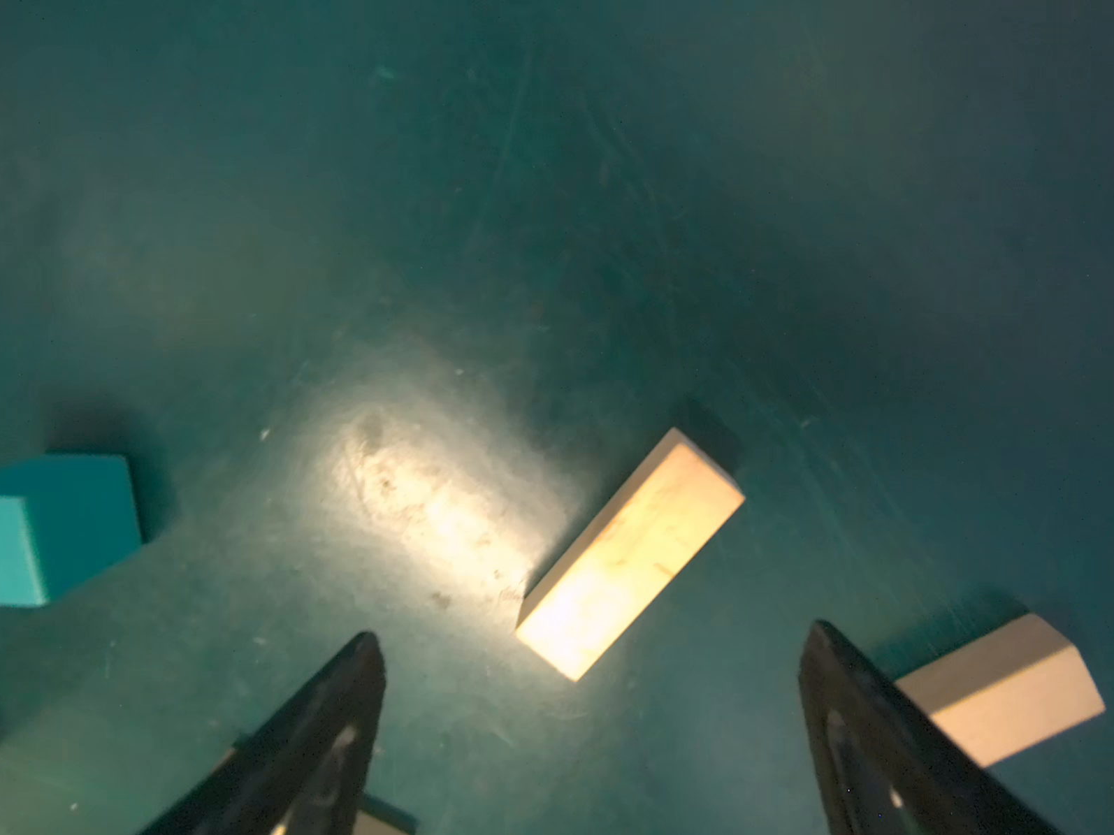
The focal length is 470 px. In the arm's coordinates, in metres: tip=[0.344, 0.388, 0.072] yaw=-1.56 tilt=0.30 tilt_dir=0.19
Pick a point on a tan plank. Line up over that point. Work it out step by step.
Tan plank: at (671, 504)
Going straight down, the gripper lands at: (582, 546)
Gap right in the picture ≈ 0.025 m
Gap up in the picture ≈ 0.013 m
Picture right, in the arm's axes = (cos(yaw), sin(yaw)) = (cos(-1.56), sin(-1.56)) = (0.011, -1.000)
Picture up, in the arm's axes = (-sin(yaw), cos(yaw)) = (1.000, 0.011)
Move = gap right × picture right + gap up × picture up = 0.025 × (0.011, -1.000) + 0.013 × (1.000, 0.011) = (0.013, -0.025) m
Goal = tip + move = (0.344, 0.388) + (0.013, -0.025) = (0.357, 0.363) m
Distance to move = √(0.013² + (-0.025)²) = 0.028 m
Lined up before the move (within 0.02 m)? 0.028 ≥ 0.02, so no
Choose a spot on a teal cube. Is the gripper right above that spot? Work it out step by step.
Teal cube: at (33, 525)
Going straight down, the gripper lands at: (582, 546)
Gap right in the picture ≈ -0.147 m
Gap up in the picture ≈ 0.010 m
Picture right, in the arm's axes = (cos(yaw), sin(yaw)) = (cos(-1.56), sin(-1.56)) = (0.011, -1.000)
Picture up, in the arm's axes = (-sin(yaw), cos(yaw)) = (1.000, 0.011)
Move = gap right × picture right + gap up × picture up = -0.147 × (0.011, -1.000) + 0.010 × (1.000, 0.011) = (0.008, 0.147) m
Goal = tip + move = (0.344, 0.388) + (0.008, 0.147) = (0.352, 0.535) m
Distance to move = √(0.008² + 0.147²) = 0.147 m
Lined up (within 0.02 m)? 0.147 ≥ 0.02, so no
